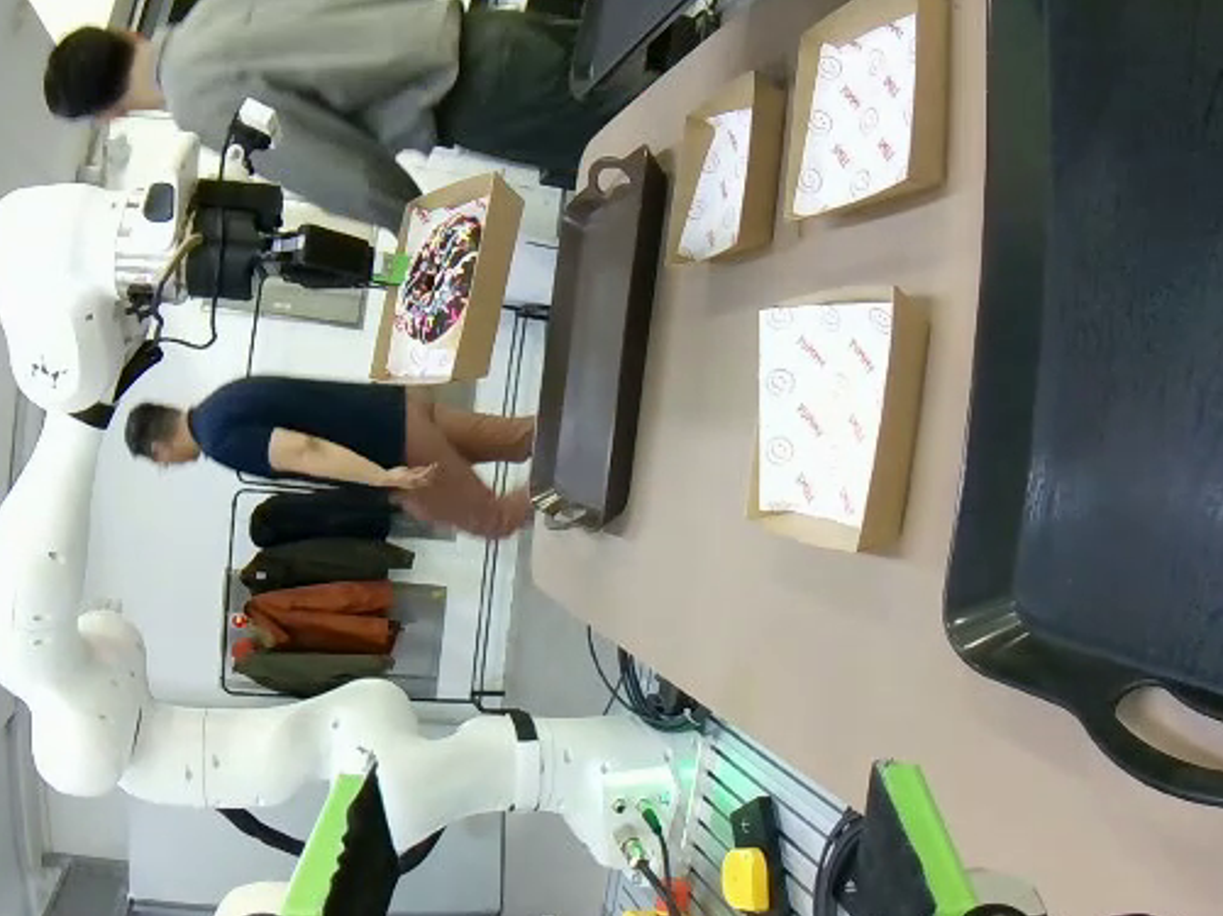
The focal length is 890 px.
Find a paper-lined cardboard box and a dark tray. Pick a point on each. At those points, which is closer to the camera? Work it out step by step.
Paper-lined cardboard box: pixel (843, 355), depth ≈ 50.6 cm
Dark tray: pixel (584, 387), depth ≈ 99.6 cm
Compare the depths: 50.6 < 99.6
Closer to the camera: paper-lined cardboard box
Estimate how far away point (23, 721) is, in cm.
343.0
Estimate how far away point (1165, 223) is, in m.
0.295
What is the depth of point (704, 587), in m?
0.686
